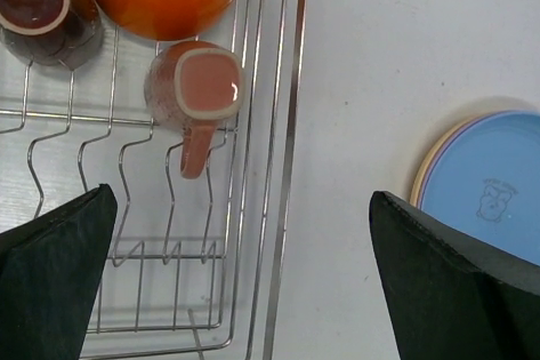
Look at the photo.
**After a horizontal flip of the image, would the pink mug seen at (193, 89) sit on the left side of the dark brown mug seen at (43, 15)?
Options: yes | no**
yes

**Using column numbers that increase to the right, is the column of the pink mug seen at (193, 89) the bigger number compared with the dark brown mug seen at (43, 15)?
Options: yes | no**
yes

